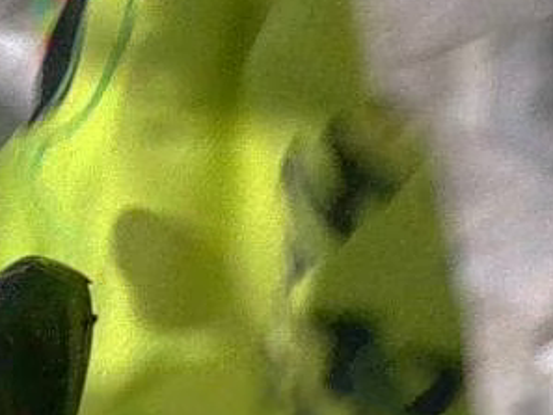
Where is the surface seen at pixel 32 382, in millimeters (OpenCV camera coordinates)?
(-26, 18, 78)

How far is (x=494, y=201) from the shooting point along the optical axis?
2.941ft

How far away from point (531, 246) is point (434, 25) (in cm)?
31.9

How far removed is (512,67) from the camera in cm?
96.8

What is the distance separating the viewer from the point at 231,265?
0.404 ft

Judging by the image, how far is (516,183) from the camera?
0.91 meters

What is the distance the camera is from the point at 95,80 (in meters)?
0.15

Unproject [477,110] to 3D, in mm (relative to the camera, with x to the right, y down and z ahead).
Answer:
(249, -120, 942)

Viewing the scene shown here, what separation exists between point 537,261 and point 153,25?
81.0 cm

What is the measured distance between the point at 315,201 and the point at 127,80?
0.06 metres

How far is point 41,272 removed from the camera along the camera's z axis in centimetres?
9.2

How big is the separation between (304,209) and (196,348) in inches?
1.41

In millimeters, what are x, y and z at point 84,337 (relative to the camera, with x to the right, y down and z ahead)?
(-25, 17, 98)

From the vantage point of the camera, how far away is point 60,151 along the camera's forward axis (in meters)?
0.16

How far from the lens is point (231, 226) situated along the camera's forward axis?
0.12 meters

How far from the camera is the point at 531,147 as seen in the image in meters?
0.92
